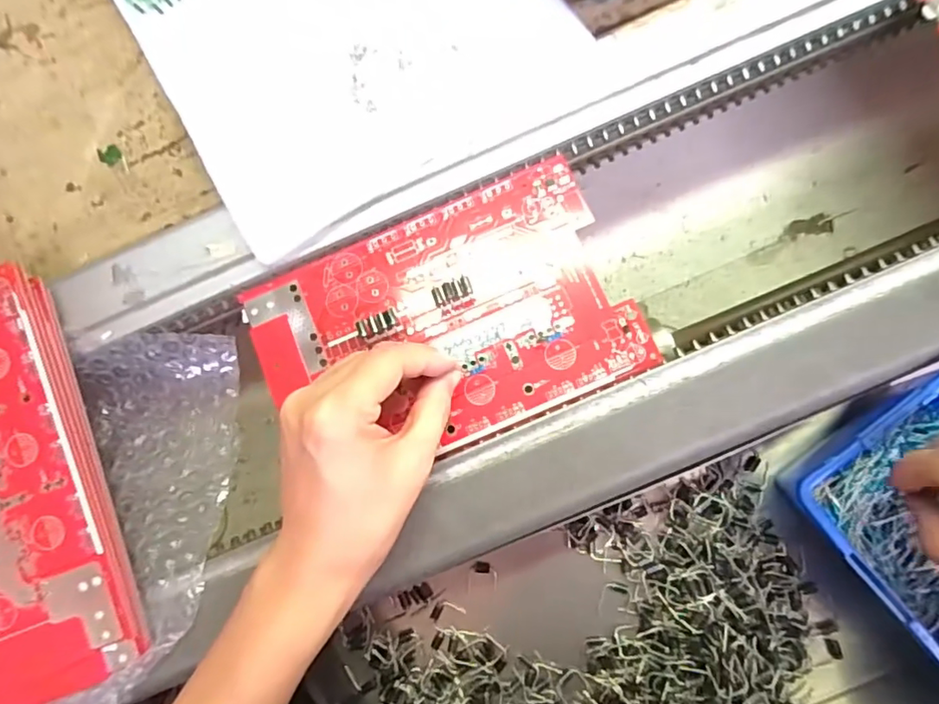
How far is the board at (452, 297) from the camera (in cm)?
29.7
